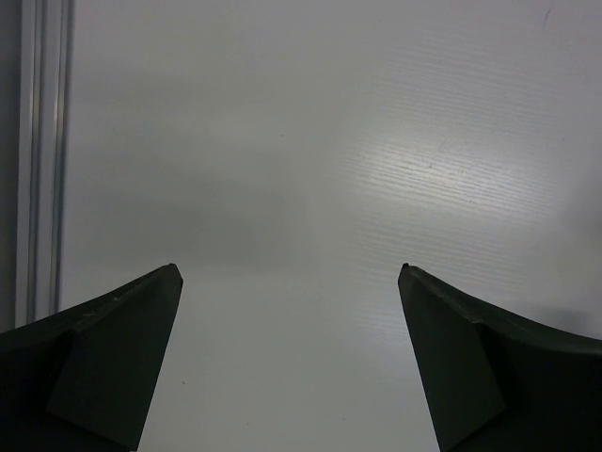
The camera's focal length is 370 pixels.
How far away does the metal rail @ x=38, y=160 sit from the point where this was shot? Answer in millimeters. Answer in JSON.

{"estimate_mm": 283}

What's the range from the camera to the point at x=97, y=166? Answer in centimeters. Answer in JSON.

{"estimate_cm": 28.2}

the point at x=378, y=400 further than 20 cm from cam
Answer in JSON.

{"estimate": true}

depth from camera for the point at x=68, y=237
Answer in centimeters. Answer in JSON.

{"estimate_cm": 29.3}

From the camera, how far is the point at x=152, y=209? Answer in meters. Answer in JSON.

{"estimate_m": 0.290}

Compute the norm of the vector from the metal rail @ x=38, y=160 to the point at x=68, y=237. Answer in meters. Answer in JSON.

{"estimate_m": 0.063}

